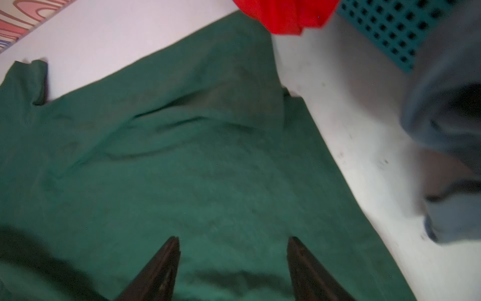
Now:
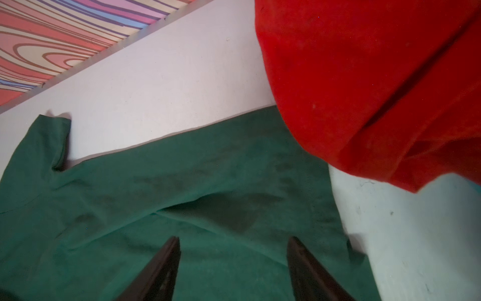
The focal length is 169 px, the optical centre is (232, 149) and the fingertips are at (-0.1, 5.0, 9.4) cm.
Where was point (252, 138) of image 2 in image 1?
[212, 44]
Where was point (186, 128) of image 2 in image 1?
[155, 49]
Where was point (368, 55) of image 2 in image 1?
out of view
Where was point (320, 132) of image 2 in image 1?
out of view
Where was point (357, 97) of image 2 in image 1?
out of view
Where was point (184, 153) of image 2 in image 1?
[155, 69]
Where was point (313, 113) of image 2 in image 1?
out of view
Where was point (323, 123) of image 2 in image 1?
out of view
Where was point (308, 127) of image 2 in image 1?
out of view
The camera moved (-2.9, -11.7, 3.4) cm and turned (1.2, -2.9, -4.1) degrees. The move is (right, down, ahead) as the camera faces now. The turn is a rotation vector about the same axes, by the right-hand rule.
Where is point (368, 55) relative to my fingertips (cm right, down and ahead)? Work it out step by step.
Same point in image 1: out of view, so can't triangulate
Depth by eye ~ 7.7 cm
Right of the camera ~ 6.2 cm
Down from the camera ~ -4.0 cm
From the fingertips = (right, down, depth) - fingertips = (6.2, -4.0, 7.7) - (-0.1, 5.0, 9.4) = (6.3, -9.0, -1.7) cm
Between the fingers? no
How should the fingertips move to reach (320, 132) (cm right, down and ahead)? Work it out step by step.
Same point in image 1: out of view, so can't triangulate
Depth by eye ~ 10.2 cm
Right of the camera = (x - centre x) * depth / focal length = (320 - 232) * 10.2 / 169 = 5.3 cm
Down from the camera = (y - centre y) * depth / focal length = (132 - 149) * 10.2 / 169 = -1.0 cm
From the fingertips = (right, down, depth) - fingertips = (5.3, -1.0, 10.2) - (-0.1, 5.0, 9.4) = (5.4, -6.0, 0.8) cm
Between the fingers? no
